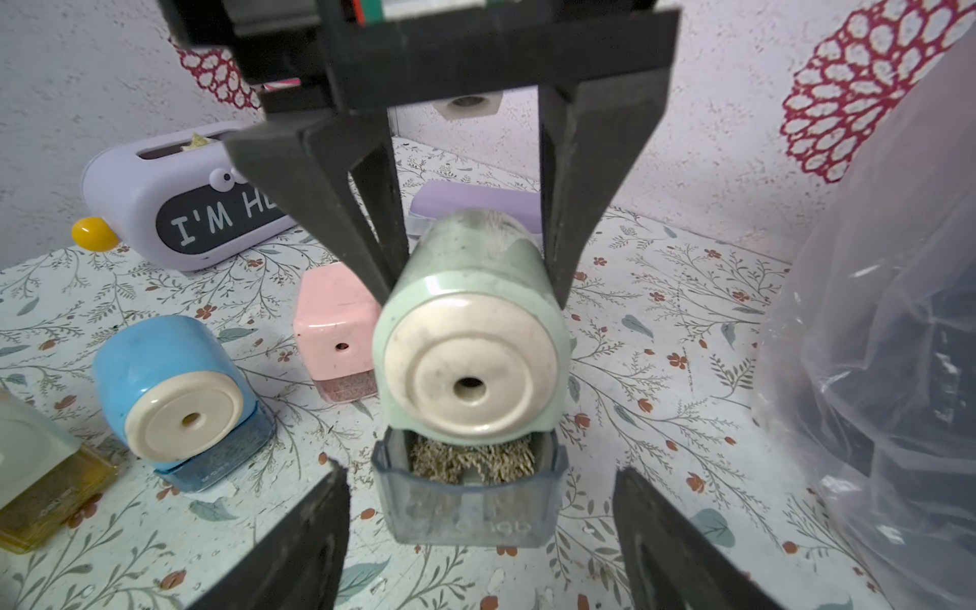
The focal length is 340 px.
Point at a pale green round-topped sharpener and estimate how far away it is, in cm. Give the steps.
Position in the image: (469, 335)
Edges: (375, 327), (565, 327)
Size in pixels = 565 − 375 = 190 px
Actual size ≈ 5.0 cm
Distance = focal length × actual size / size in pixels = 340 × 5.0 / 190 = 8.9 cm
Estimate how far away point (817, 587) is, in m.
0.19
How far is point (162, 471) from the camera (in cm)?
19.0
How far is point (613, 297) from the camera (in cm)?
36.3
